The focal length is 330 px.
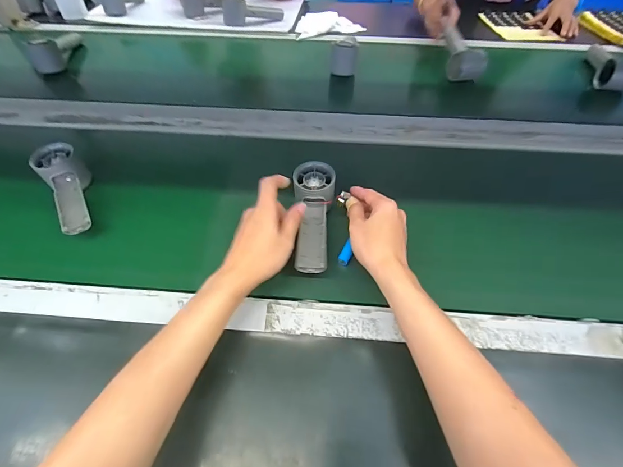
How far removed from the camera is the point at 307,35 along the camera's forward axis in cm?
80.4

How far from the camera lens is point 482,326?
1.203 feet

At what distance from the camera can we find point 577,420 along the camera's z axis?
324 mm

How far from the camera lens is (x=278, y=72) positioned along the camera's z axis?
4.054 ft

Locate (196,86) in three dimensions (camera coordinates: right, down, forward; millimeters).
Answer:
(-354, -453, 1003)

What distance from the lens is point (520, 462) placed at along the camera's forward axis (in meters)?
0.208

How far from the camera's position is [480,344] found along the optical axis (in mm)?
360

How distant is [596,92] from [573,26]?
0.264 m

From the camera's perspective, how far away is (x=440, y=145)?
57.5 cm

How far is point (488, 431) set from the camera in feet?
0.749

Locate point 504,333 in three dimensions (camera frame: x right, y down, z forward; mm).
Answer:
(215, 112, 364)

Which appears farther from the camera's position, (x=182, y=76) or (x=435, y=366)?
(x=182, y=76)

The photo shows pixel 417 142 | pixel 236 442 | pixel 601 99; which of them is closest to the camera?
pixel 236 442

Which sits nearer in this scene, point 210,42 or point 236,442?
point 236,442

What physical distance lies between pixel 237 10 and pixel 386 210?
748 millimetres

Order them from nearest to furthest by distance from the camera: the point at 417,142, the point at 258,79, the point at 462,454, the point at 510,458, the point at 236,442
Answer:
1. the point at 510,458
2. the point at 462,454
3. the point at 236,442
4. the point at 417,142
5. the point at 258,79

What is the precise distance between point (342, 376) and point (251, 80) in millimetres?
1039

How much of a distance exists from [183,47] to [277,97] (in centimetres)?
41.4

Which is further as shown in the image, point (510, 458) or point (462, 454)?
point (462, 454)

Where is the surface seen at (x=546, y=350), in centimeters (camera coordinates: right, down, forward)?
(25.4, 12.6, 35.3)

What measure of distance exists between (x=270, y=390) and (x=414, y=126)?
48.7 centimetres

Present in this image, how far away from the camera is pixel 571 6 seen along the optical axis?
815 mm

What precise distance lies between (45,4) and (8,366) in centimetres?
93.2
